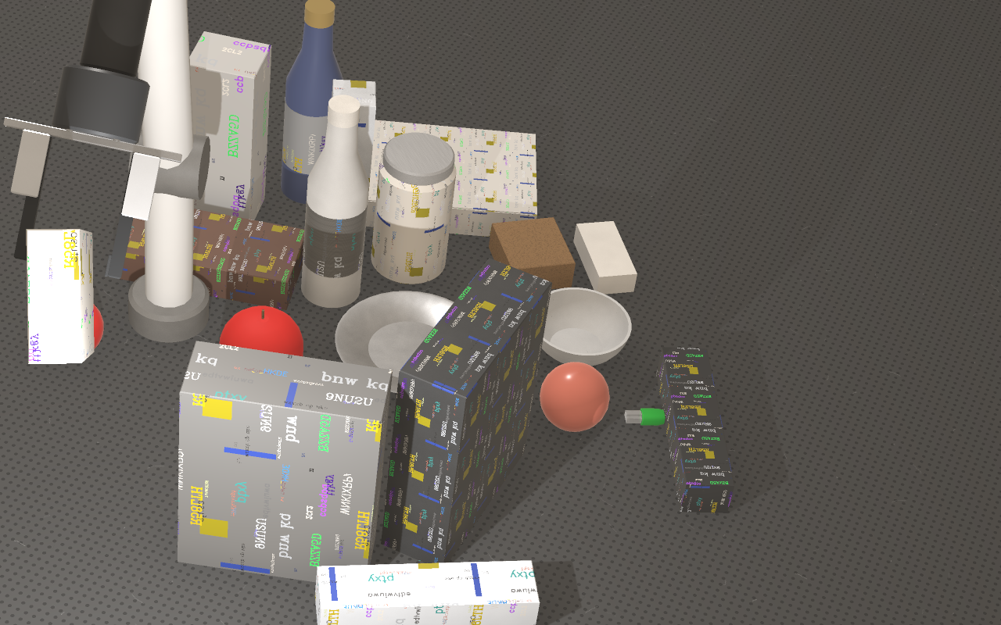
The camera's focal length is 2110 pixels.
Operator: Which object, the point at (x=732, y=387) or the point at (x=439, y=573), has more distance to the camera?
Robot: the point at (x=732, y=387)
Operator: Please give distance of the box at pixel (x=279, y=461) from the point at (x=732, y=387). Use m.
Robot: 0.54 meters
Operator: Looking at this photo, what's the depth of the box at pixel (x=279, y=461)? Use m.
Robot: 1.75 meters
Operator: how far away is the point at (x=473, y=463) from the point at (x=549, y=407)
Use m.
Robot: 0.18 meters
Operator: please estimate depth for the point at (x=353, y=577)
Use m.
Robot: 1.80 meters
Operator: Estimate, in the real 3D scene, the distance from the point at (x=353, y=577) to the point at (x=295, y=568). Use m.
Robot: 0.06 meters
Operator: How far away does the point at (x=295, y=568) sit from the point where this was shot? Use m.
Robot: 1.84 meters
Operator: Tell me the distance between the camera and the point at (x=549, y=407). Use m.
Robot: 1.99 meters
